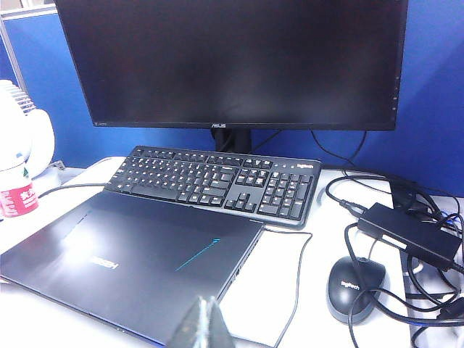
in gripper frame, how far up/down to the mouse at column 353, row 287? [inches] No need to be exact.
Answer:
down by 9 in
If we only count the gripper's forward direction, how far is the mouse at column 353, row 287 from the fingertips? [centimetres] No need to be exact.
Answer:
19 cm
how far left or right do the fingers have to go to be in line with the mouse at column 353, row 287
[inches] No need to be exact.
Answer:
right by 5 in
